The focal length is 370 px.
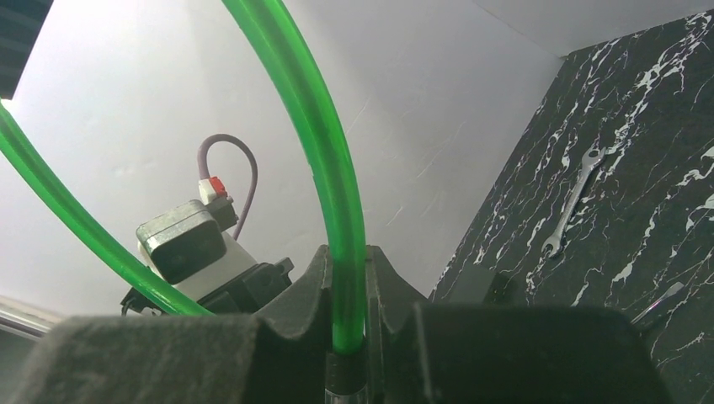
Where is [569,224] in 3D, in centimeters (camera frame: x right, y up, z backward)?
(30.8, -2.7, -52.7)

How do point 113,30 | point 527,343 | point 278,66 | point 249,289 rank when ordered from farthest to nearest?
point 113,30
point 249,289
point 278,66
point 527,343

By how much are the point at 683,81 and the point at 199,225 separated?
23.17 inches

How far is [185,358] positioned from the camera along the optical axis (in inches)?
1.36

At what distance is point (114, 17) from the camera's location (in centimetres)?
69.5

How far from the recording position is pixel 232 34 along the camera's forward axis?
72.1 centimetres

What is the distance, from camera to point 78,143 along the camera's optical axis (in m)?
0.736

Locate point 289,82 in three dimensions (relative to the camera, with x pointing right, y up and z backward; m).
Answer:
(-0.017, 0.032, -0.093)

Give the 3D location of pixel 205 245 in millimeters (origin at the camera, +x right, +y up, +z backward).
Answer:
(-97, -25, -233)

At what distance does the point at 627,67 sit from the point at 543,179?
208mm

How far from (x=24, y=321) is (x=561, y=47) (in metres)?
1.275

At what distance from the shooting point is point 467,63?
0.779 meters

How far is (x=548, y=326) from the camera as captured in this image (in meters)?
0.036

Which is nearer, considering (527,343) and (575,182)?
(527,343)

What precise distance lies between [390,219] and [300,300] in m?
0.747

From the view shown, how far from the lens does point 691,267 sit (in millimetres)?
355

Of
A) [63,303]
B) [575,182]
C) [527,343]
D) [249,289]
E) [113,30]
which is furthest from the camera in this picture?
[63,303]

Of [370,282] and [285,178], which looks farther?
[285,178]

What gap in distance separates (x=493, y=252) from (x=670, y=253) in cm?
30.3

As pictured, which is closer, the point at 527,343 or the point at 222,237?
the point at 527,343

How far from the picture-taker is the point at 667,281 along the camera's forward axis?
0.369m

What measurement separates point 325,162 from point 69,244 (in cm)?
91.3

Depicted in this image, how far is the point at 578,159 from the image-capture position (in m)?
0.572
